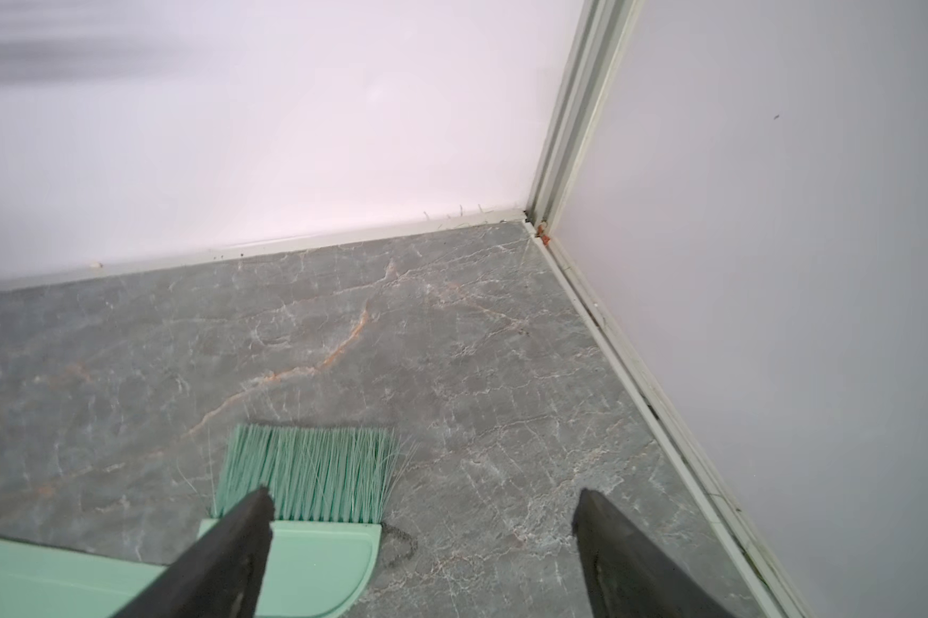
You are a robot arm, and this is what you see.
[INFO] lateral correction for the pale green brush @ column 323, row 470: Left by 7.3 centimetres.
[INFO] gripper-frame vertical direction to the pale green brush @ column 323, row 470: Down.
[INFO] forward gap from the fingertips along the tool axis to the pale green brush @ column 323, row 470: 12.9 centimetres.
